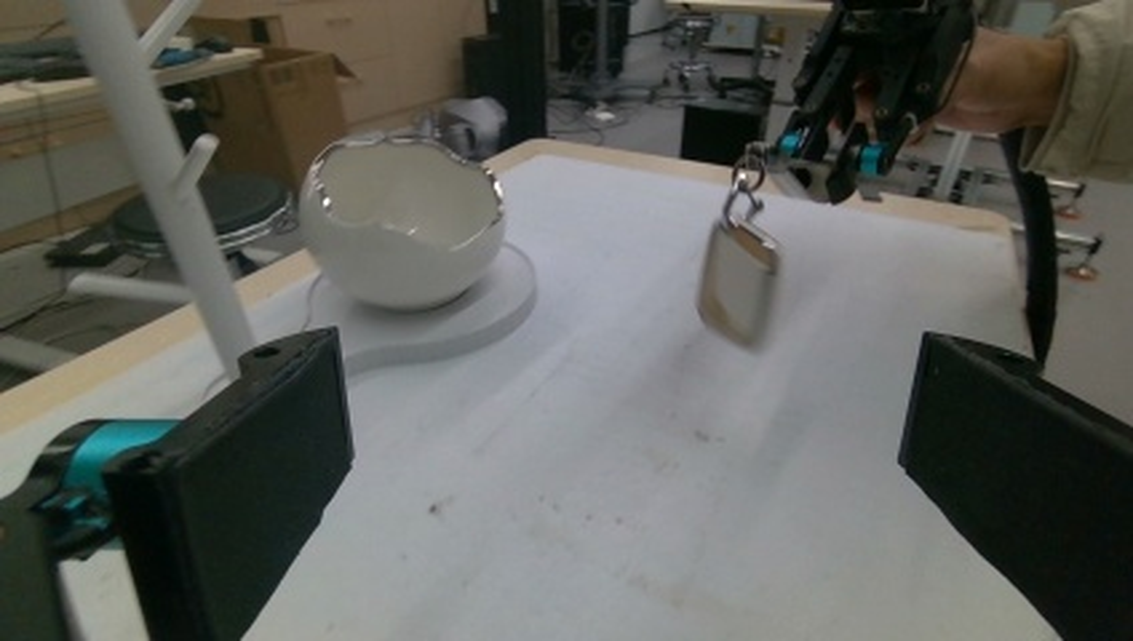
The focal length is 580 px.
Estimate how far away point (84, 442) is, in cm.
7.0
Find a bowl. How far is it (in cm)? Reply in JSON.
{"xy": [399, 204], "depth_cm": 43.5}
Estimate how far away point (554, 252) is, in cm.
50.6
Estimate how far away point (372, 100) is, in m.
2.867
